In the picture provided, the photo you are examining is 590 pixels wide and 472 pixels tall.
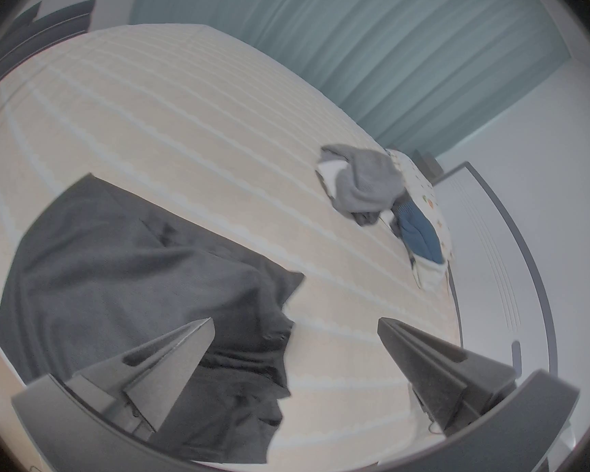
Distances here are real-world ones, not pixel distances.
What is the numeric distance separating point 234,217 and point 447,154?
70.27 inches

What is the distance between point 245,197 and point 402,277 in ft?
1.436

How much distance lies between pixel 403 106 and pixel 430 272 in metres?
1.305

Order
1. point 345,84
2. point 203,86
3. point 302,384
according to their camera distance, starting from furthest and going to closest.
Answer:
point 345,84 → point 203,86 → point 302,384

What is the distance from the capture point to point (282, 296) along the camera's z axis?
0.654 feet

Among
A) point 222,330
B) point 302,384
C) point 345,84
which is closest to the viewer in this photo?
point 222,330

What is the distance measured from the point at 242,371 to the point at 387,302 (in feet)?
1.038

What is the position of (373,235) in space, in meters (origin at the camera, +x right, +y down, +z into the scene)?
(0.196, -0.002, 0.419)

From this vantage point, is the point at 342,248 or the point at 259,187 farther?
the point at 342,248

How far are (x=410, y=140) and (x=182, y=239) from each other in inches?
68.81

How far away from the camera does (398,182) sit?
1.212ft

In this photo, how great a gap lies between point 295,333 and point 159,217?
206 mm

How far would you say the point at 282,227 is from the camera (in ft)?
0.861

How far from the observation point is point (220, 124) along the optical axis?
28.2 centimetres

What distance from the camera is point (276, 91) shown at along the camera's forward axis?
504 millimetres

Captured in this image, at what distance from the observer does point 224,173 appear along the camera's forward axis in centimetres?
24.4

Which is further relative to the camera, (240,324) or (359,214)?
(359,214)

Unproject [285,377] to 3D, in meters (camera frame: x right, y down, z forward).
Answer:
(-0.010, 0.155, 0.162)

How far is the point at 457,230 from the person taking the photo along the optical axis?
0.806 metres

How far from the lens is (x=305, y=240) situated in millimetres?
279

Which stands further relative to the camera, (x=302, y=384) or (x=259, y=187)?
(x=259, y=187)

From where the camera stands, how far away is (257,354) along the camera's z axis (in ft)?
0.515

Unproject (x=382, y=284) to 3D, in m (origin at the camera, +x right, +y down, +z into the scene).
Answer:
(0.192, 0.105, 0.356)
